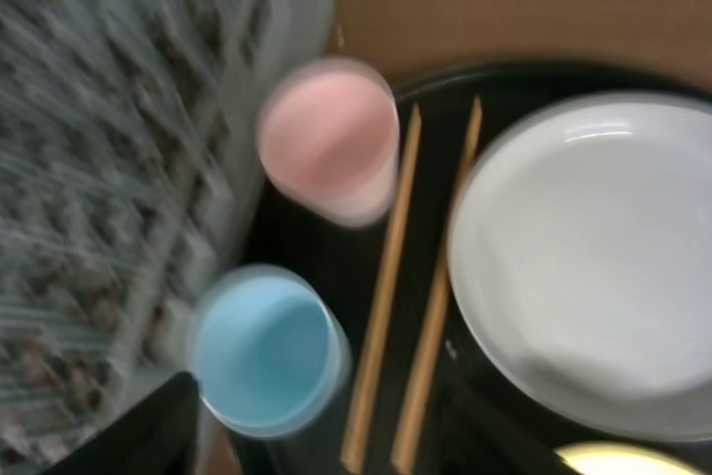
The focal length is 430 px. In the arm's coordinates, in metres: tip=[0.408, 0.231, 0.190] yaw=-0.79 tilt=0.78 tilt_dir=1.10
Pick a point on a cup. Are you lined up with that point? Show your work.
Cup: pixel (267, 343)
Where the gripper would land if it went straight down: (403, 381)
Offset right in the picture: about -0.068 m
Offset up in the picture: about 0.019 m
Picture right, in the arm's axes = (cos(yaw), sin(yaw)) = (cos(-0.79), sin(-0.79)) = (0.704, -0.710)
Picture up, in the arm's axes = (-sin(yaw), cos(yaw)) = (0.710, 0.704)
Move = offset right * picture right + offset up * picture up = -0.068 * (0.704, -0.710) + 0.019 * (0.710, 0.704) = (-0.034, 0.062) m
Target = tip + move = (0.408, 0.231) + (-0.034, 0.062) = (0.374, 0.293) m
Length of the move = sqrt((-0.034)^2 + 0.062^2) = 0.071 m
Lined up (within 0.02 m)? 0.071 >= 0.02, so no
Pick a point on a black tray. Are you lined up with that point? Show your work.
Black tray: pixel (332, 253)
Where the gripper would land if it went straight down: (403, 381)
Offset right in the picture: about -0.044 m
Offset up in the picture: about 0.085 m
Picture right, in the arm's axes = (cos(yaw), sin(yaw)) = (cos(-0.79), sin(-0.79)) = (0.704, -0.710)
Picture up, in the arm's axes = (-sin(yaw), cos(yaw)) = (0.710, 0.704)
Move = offset right * picture right + offset up * picture up = -0.044 * (0.704, -0.710) + 0.085 * (0.710, 0.704) = (0.029, 0.091) m
Target = tip + move = (0.408, 0.231) + (0.029, 0.091) = (0.437, 0.322) m
Length of the move = sqrt(0.029^2 + 0.091^2) = 0.096 m
Lined up (within 0.02 m)? 0.096 >= 0.02, so no
